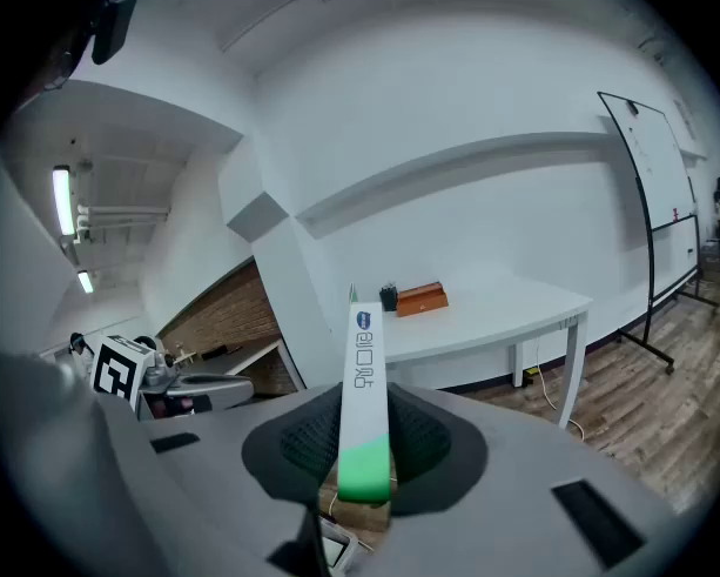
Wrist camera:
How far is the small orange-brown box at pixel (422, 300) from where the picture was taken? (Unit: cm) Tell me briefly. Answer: About 84.8 centimeters.
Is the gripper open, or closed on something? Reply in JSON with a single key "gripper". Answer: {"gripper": "closed on something"}
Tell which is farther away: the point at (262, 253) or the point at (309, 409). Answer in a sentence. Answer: I'd go with the point at (262, 253).
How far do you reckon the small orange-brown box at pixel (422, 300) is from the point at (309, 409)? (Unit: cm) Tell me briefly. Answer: approx 84.9 centimeters
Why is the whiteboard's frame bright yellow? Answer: The whiteboard's frame is actually black, not yellow.
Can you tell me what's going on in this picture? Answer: A gripper holds a white and green object in a white-walled room with a wood-look floor, where a white table has an orange-brown box on it and a whiteboard stands to the right.
